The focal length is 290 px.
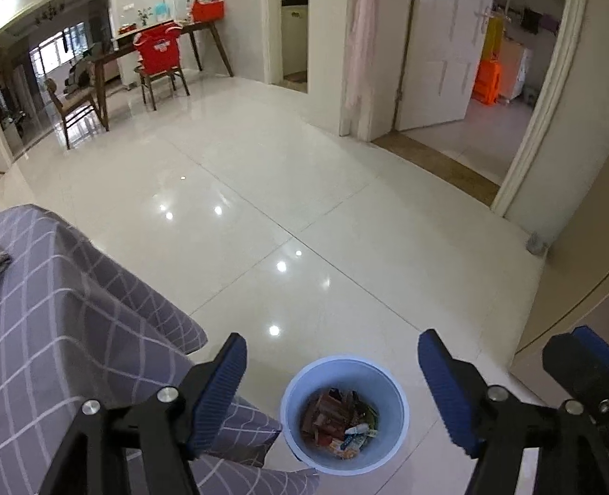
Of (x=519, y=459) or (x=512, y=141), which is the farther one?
(x=512, y=141)

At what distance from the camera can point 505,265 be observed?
964 millimetres

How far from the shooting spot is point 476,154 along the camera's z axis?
153.7 cm

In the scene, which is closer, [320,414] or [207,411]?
[207,411]

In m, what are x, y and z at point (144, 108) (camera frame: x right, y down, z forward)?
(-1.607, -1.372, 2.288)

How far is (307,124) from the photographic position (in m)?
1.734

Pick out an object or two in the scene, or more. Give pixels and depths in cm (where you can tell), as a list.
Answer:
- grey checked cloth (48,323)
- light blue trash bin (387,398): 51.9 cm

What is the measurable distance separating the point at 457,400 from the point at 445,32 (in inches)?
76.78

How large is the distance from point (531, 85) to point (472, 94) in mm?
1223

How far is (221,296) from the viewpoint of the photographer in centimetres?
92.7

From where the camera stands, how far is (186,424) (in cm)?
6.6

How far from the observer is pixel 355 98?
1.387 m

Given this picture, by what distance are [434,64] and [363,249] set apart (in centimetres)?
133.7

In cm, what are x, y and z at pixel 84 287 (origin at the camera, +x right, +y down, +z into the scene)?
(-16.0, 2.6, 16.2)

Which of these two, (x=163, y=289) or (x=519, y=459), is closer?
(x=519, y=459)

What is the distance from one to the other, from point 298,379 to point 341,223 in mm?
729

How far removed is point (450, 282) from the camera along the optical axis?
0.926 metres

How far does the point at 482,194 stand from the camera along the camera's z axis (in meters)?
1.264
